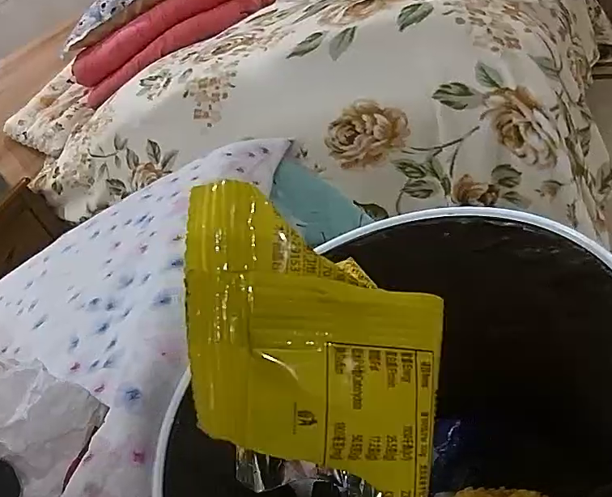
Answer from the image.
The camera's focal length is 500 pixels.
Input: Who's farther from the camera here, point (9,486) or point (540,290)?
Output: Point (540,290)
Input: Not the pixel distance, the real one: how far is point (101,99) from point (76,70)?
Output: About 13.2 centimetres
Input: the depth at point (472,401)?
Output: About 23.7 centimetres
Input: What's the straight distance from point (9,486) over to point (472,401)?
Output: About 21.4 centimetres
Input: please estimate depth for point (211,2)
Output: About 117.2 centimetres
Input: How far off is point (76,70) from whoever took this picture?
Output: About 124.5 centimetres
